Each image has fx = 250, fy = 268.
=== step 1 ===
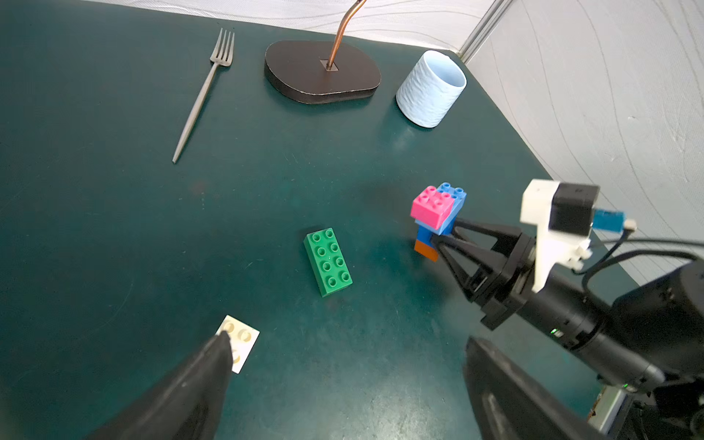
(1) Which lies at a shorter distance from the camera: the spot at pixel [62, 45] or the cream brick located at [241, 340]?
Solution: cream brick located at [241, 340]
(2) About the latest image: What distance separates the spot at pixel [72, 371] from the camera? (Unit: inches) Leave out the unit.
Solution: 6.9
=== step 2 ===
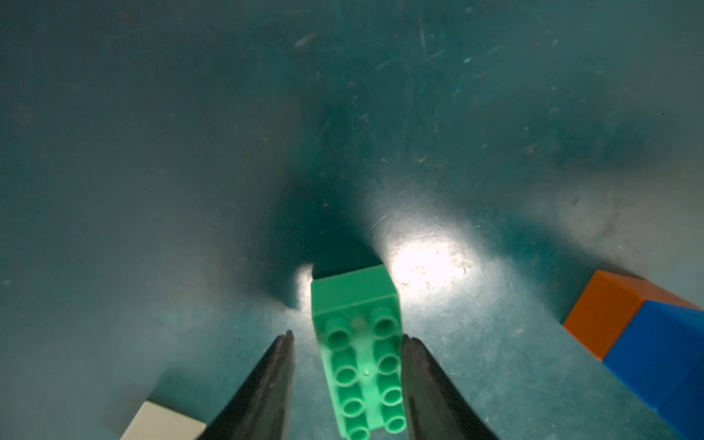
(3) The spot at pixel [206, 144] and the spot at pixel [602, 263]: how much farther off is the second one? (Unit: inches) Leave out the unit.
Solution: 1.0
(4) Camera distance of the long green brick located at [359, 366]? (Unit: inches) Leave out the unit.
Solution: 3.5
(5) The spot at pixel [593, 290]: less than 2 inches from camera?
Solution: no
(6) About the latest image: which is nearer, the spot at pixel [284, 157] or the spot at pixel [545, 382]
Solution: spot at pixel [284, 157]
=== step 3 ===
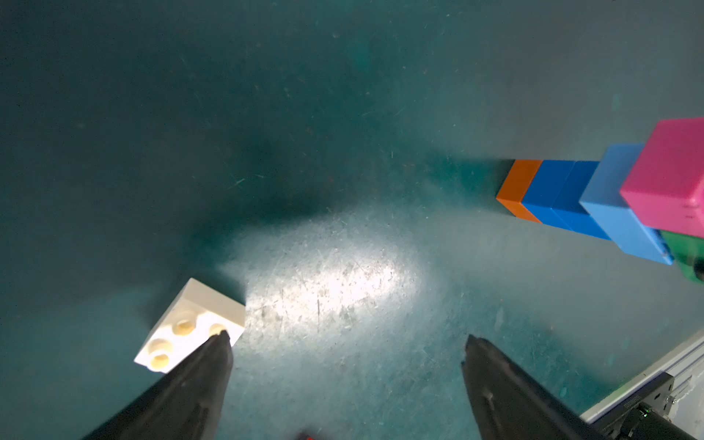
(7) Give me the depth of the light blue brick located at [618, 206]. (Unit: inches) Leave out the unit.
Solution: 4.2
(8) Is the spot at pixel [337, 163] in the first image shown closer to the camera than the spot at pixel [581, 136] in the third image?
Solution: no
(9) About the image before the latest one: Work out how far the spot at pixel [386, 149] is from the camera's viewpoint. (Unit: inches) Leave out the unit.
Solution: 3.4
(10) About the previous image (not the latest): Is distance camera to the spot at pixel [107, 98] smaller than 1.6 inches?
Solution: no
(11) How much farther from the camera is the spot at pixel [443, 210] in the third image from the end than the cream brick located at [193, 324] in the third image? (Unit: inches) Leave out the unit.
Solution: 6.1
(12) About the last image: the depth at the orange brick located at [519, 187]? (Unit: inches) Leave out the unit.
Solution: 6.5
